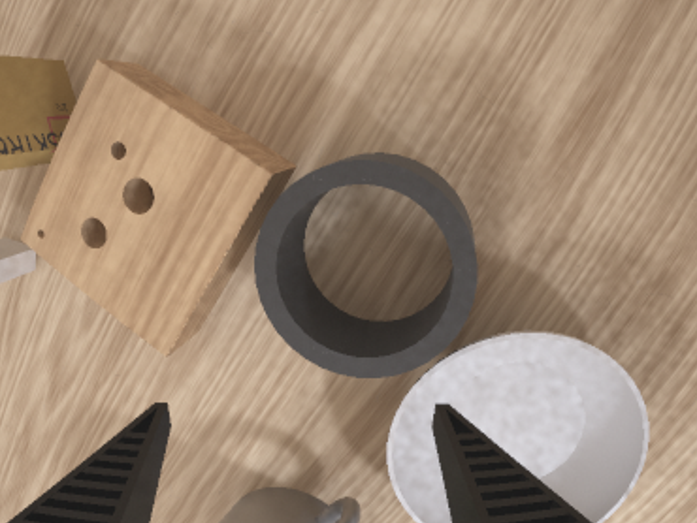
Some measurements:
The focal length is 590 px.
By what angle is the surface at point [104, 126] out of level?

0°

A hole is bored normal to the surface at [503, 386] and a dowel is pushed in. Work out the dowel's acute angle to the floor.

90°

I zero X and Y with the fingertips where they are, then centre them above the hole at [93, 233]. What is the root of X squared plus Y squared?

0.143m

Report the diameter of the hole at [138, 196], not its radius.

0.018m

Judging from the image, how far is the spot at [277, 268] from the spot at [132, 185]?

0.087m

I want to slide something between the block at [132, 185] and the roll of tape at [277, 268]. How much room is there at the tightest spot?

0.008m

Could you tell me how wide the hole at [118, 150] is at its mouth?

0.009m

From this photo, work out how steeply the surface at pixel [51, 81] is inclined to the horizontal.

90°

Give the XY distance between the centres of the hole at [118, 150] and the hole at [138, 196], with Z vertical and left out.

0.024m

